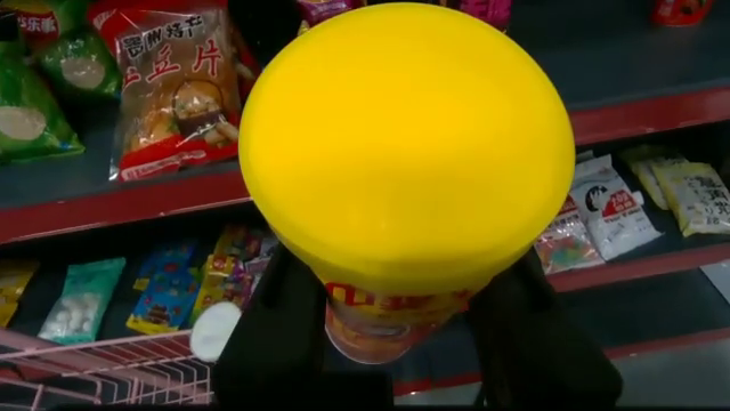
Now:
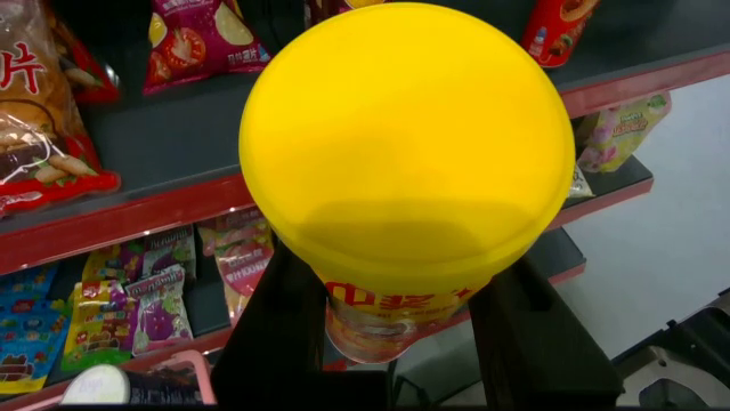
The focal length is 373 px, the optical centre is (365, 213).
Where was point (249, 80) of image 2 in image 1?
hidden
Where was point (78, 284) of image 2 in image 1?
[210, 256]
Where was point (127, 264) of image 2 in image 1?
[248, 246]
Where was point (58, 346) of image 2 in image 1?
[190, 304]
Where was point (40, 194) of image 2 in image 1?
[205, 153]
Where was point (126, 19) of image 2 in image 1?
[280, 31]
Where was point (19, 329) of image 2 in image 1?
[166, 284]
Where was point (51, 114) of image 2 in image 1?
[222, 93]
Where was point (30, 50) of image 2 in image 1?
[215, 44]
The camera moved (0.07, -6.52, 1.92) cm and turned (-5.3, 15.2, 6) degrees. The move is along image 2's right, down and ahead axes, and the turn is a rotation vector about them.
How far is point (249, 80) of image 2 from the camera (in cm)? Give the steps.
Match in image 1: hidden, so can't triangulate
Depth by eye: about 47.8 cm
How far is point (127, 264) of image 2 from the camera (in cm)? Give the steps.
Match in image 1: (248, 246)
Lens distortion: small
With the camera's turn undone = (248, 246) rotated by (5.3, -15.2, -6) degrees = (131, 232)
Disparity in y = 232 - 264 = -32 px
Pixels from centre = 232 - 213 = 19 px
Depth = (focal length * move down - pixels from centre * move ahead) / disparity = (373 * (-6.52) - 19 * 1.92) / (-32) = (-2431.96 - 36.48) / (-32) = -2468.44 / (-32) = 77.1 cm
